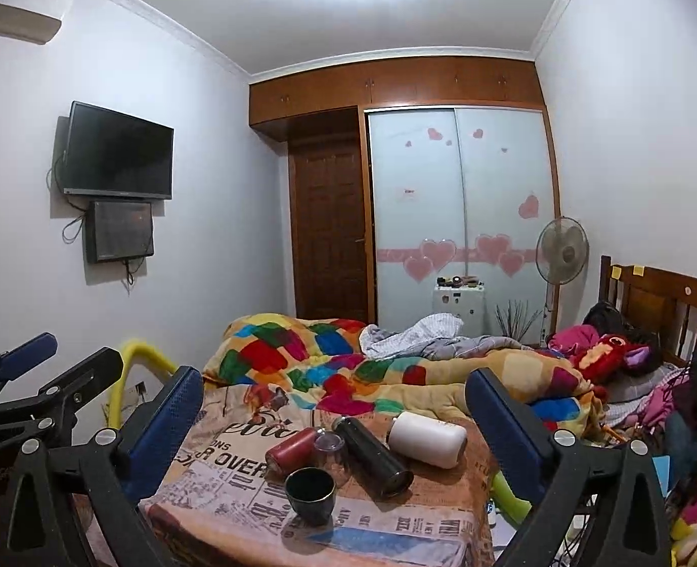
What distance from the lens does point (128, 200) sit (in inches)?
48.93

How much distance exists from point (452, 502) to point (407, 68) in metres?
2.713

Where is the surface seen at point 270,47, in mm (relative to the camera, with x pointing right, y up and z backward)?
(-583, 1852, -1887)

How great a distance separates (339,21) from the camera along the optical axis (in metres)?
1.603

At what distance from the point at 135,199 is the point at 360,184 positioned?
2.123m

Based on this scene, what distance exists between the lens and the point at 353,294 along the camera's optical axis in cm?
314.8

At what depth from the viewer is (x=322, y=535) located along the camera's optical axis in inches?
14.02

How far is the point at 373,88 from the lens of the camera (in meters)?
2.183

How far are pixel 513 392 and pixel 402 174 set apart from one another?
75.33 inches

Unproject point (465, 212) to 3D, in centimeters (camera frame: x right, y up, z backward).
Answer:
(88.6, 53.4, -221.4)

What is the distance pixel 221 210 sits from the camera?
215.9 centimetres

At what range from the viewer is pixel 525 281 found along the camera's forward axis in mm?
2148

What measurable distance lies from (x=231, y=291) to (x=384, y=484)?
7.005 ft

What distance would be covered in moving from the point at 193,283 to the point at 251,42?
72.84 inches

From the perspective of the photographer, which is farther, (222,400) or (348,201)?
(348,201)

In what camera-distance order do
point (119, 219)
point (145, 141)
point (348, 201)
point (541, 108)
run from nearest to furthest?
point (119, 219) → point (145, 141) → point (541, 108) → point (348, 201)

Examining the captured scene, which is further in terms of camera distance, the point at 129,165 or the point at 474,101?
the point at 474,101

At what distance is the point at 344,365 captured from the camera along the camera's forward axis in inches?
44.31

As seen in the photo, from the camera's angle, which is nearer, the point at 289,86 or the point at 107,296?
the point at 107,296

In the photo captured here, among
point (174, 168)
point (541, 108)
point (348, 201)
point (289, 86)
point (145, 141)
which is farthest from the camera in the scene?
point (348, 201)

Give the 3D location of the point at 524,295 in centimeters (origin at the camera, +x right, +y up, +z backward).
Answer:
(137.4, -9.2, -215.9)

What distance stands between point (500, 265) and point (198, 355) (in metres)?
2.269

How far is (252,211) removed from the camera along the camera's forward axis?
2.629 m
